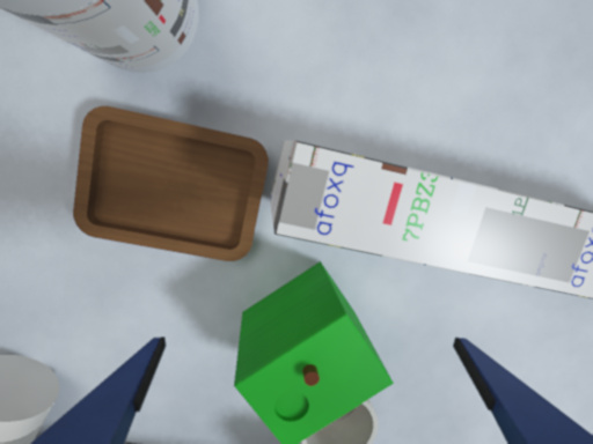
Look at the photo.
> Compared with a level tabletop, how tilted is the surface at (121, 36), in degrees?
Approximately 90°.
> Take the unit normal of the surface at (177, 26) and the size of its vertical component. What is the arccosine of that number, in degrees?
Approximately 90°.
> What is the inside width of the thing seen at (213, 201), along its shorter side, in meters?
Approximately 0.06 m.
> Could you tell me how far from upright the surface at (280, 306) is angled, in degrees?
Approximately 0°.
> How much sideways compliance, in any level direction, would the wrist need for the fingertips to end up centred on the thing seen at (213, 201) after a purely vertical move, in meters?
Approximately 0.08 m.
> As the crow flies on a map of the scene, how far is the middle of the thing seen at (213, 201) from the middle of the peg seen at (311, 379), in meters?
Approximately 0.11 m.
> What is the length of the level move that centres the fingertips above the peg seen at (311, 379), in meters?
Approximately 0.04 m.
